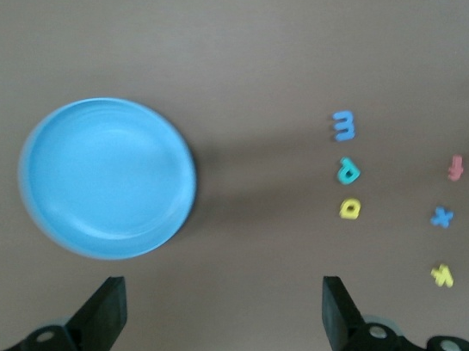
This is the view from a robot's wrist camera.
1. depth of the blue plate at column 107, row 171
I need it in metres.
0.408 m.
2. In the gripper frame, what is the left/right and up/down move toward the blue plate at column 107, row 171, in metres?
Left by 0.161 m, up by 0.024 m.
